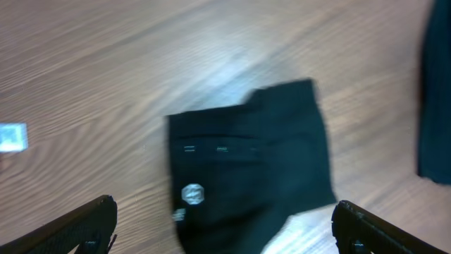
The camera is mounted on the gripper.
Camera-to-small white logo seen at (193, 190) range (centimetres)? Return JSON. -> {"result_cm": 32.3}
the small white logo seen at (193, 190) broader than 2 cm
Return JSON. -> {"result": true}
